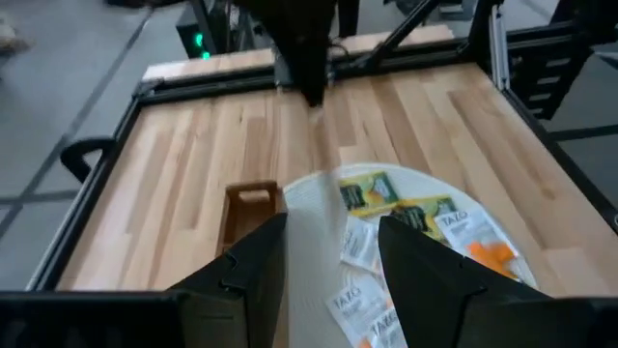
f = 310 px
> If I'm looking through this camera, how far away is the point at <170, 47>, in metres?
Roughly 2.975 m.
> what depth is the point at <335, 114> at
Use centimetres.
Roughly 59.4 cm.
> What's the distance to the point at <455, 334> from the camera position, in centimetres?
Roughly 6.3 cm.
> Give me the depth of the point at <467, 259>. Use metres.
Roughly 0.074 m.
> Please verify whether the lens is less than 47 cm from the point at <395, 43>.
No.
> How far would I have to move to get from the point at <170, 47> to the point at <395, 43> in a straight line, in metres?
Roughly 2.968 m.
